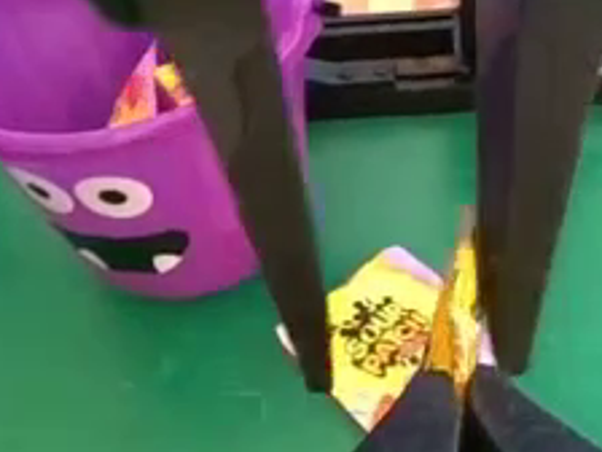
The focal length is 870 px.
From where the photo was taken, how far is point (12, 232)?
0.479 meters

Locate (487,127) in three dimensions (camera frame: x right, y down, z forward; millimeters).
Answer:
(31, -16, 143)

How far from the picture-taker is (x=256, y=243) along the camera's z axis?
0.130 meters

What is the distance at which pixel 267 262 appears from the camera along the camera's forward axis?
5.13 inches

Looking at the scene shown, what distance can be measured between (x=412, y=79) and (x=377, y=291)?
0.145 m

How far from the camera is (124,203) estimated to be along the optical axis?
343 mm

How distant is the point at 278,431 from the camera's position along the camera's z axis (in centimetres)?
37.0

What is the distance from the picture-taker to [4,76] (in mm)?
405

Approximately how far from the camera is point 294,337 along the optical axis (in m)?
0.133

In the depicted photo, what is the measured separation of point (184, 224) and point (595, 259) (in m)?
0.192

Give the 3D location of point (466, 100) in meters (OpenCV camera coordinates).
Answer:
(0.093, -0.069, 0.483)

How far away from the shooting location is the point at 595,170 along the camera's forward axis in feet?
1.450

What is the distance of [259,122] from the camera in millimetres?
127

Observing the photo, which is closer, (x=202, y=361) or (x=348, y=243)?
(x=202, y=361)

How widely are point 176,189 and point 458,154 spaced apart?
0.599ft

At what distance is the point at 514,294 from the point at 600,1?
45 mm

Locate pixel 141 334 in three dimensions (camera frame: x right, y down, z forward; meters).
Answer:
(-0.074, 0.052, 0.417)

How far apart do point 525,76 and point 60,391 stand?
1.073 feet

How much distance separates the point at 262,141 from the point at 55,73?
1.084 feet
